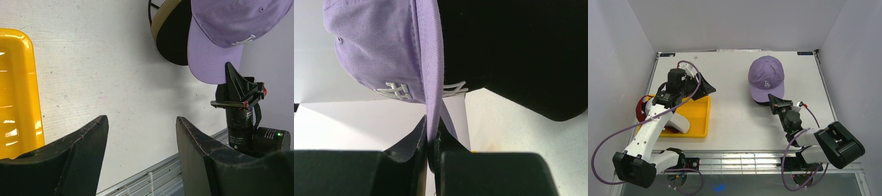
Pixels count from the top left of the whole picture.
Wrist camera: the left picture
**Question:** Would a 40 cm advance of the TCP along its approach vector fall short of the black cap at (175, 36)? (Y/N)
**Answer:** N

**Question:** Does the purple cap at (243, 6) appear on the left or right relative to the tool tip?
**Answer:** Right

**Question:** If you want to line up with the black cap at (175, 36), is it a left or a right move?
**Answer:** Right

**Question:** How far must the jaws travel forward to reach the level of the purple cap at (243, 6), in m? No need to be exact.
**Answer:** 0.20 m

